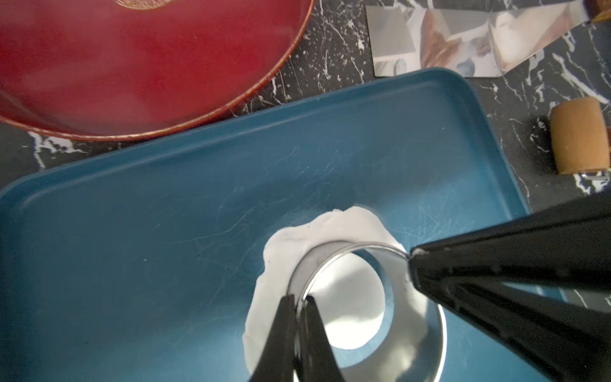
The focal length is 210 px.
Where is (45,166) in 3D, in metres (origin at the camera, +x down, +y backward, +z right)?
(-0.013, -0.157, -0.186)

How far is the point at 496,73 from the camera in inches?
8.43

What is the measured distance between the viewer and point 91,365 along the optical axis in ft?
0.457

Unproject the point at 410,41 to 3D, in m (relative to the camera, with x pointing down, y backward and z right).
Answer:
(-0.133, -0.209, 0.110)

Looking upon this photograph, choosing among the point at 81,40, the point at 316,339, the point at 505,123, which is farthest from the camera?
the point at 505,123

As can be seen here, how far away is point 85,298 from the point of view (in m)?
0.144

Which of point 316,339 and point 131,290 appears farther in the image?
point 131,290

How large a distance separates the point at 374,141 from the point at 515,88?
166mm

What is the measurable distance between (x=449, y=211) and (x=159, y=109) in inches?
9.84

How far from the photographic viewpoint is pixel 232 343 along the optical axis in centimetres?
14.9

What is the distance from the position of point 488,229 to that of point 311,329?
0.233ft

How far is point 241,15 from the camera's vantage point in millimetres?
190

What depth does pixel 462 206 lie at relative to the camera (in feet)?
0.599

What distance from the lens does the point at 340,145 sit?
180 millimetres

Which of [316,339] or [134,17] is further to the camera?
[134,17]

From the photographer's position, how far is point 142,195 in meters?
0.157

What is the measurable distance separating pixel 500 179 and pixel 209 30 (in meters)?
0.283

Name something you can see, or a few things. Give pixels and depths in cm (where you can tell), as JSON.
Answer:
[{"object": "wooden roller", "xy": [580, 139]}, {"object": "blue tray", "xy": [165, 230], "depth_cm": 15.5}, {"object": "metal ring", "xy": [416, 330]}, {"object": "dough", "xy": [297, 237]}]
